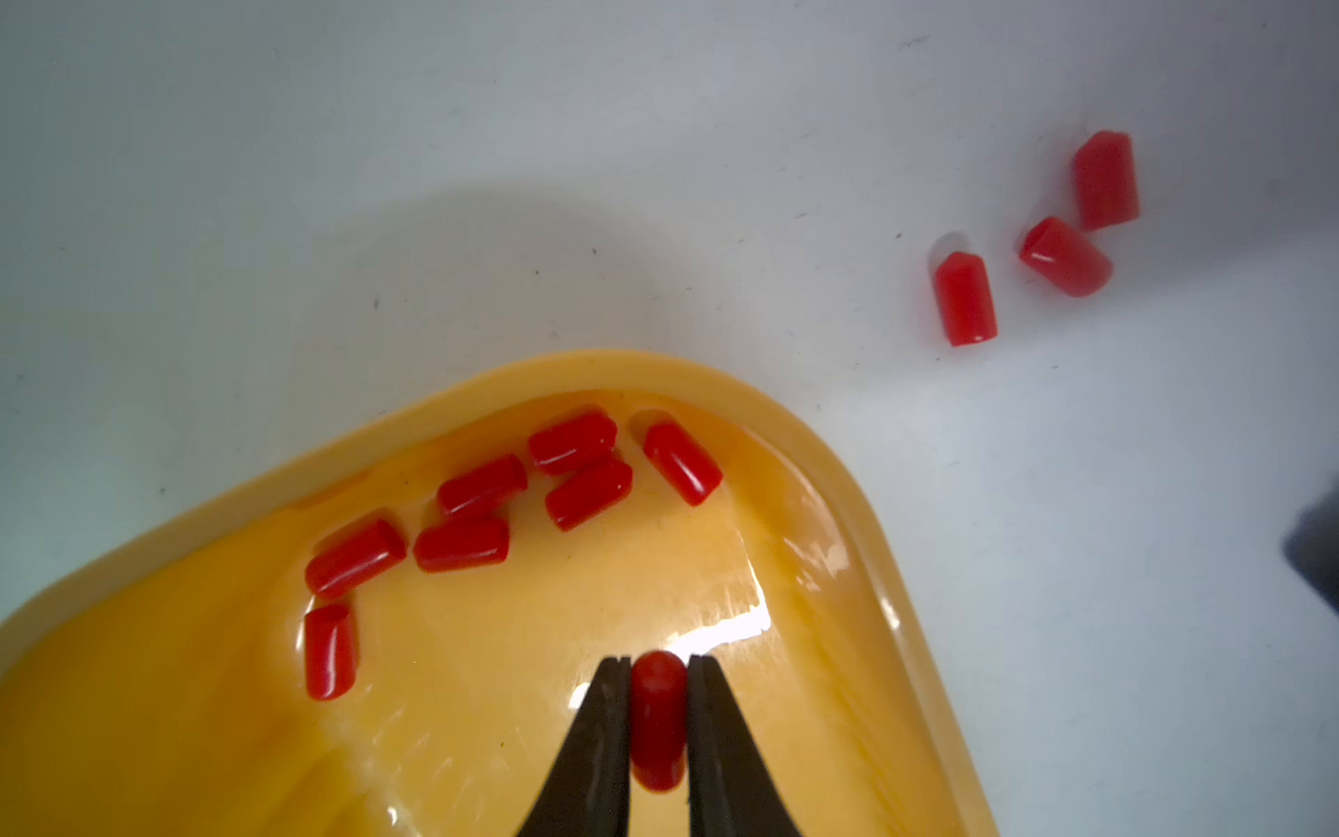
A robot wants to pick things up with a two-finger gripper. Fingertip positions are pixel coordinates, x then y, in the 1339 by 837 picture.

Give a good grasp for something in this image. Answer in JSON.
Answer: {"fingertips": [[946, 181], [978, 413]]}

